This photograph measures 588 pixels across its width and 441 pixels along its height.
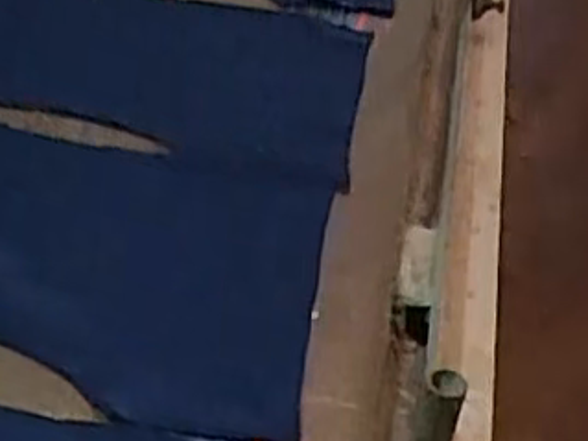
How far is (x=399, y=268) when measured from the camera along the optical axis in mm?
733

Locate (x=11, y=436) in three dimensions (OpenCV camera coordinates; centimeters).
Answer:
(-14.8, 11.4, 55.5)

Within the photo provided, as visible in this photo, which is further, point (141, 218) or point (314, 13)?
point (314, 13)

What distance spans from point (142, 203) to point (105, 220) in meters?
0.028

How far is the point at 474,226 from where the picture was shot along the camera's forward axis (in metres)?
0.744

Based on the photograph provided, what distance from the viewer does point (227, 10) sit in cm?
93.0

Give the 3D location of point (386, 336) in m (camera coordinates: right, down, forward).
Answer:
(0.057, 0.072, 0.678)

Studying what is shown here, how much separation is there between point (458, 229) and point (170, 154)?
0.206m

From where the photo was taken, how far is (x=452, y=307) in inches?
26.86

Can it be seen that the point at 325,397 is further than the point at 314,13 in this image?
No

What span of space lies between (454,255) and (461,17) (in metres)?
0.274

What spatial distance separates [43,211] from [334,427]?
251 millimetres

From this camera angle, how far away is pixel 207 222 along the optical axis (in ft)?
2.331

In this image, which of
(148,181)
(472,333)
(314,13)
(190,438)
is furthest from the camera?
(314,13)

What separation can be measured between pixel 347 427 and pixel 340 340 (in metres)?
0.080

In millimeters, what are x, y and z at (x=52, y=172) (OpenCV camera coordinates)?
(-168, -33, 737)

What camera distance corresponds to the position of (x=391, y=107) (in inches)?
34.48

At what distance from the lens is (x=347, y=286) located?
695mm

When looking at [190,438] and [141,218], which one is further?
[141,218]

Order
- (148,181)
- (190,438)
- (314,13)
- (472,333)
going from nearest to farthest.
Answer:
(190,438) < (472,333) < (148,181) < (314,13)

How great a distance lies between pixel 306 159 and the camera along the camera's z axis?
0.776m

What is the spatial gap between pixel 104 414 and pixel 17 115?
0.305 m

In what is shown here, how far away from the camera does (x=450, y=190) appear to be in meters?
0.764
